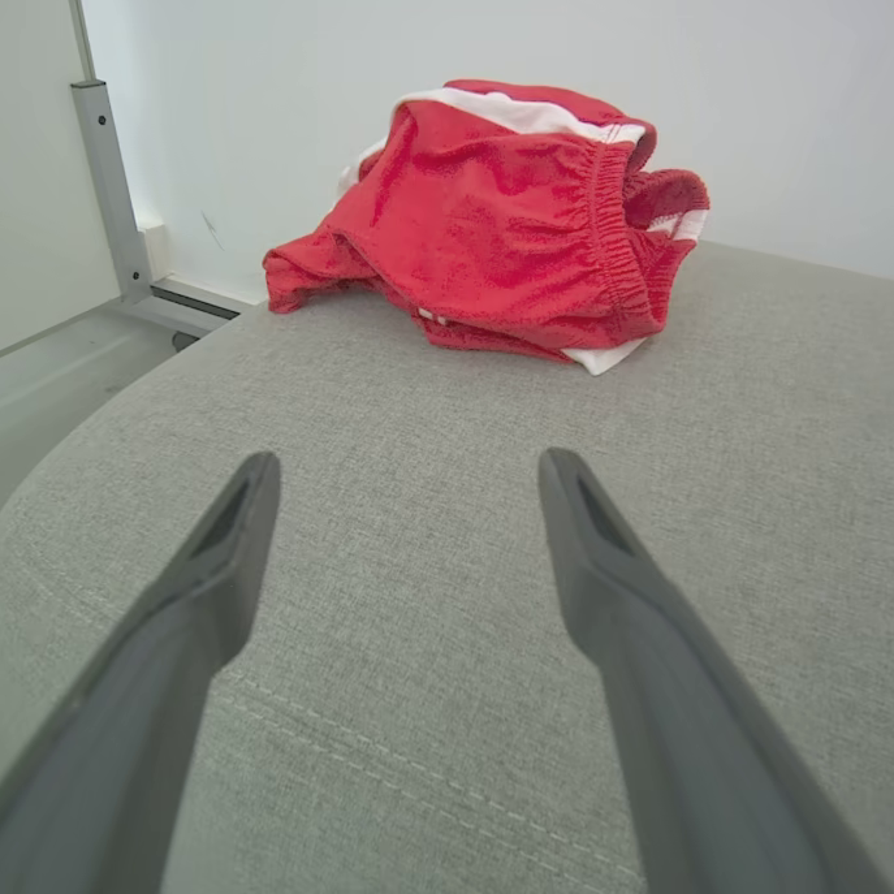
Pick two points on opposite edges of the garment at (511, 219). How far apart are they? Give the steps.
Real span ≈ 19.6 cm
Edge pixels: (342, 184), (685, 255)
Apparent span = sqrt((685 - 342)^2 + (255 - 184)^2) = 350 px
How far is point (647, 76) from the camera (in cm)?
61.8
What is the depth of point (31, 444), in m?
0.877
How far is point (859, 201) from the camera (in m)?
0.589
